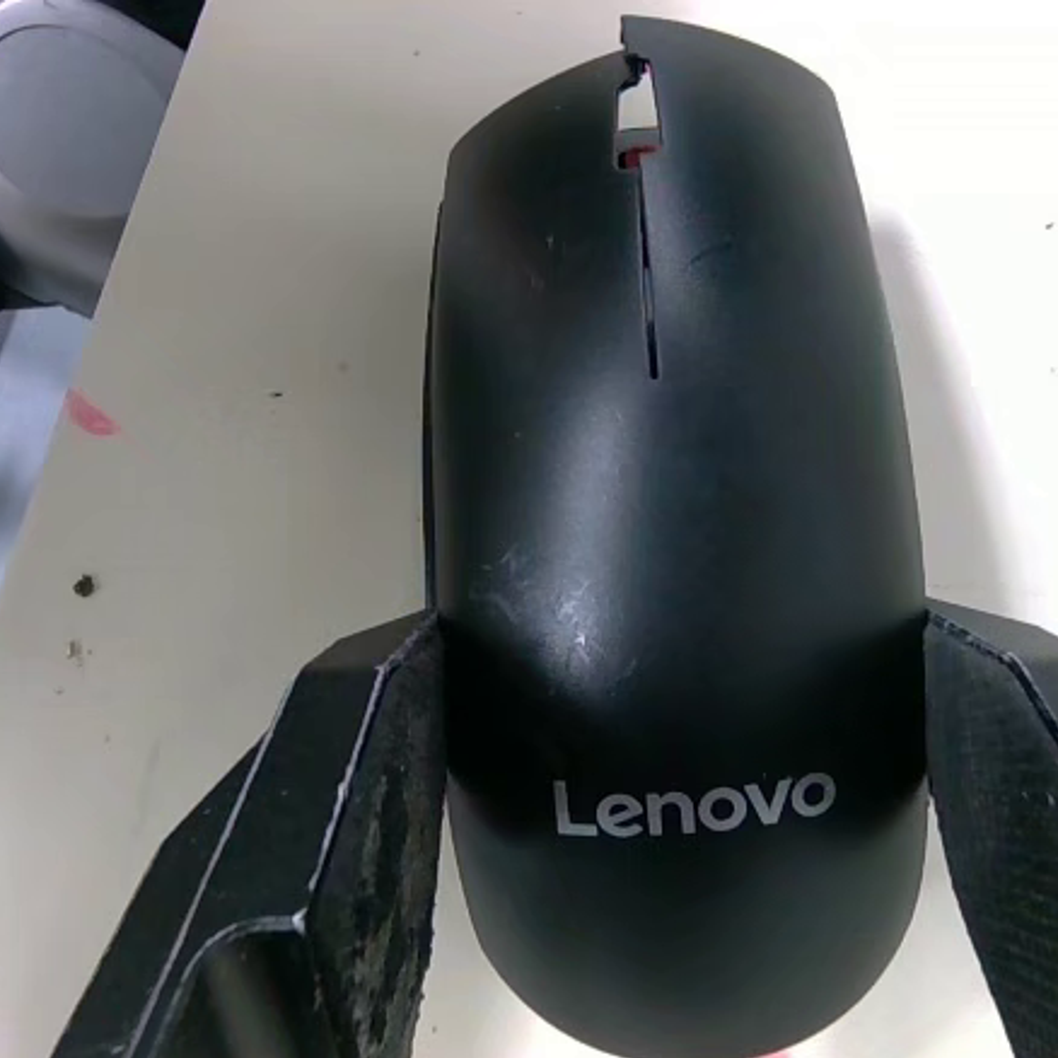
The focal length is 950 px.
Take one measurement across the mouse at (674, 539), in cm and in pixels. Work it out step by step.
Physical span ≈ 5.2 cm
Edge pixels: (427, 561), (916, 519)
Span in the image = √((916 - 427)² + (561 - 519)²) = 491 px
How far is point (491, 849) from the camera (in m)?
0.091
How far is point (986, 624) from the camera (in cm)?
8.8
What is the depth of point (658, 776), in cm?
8.3
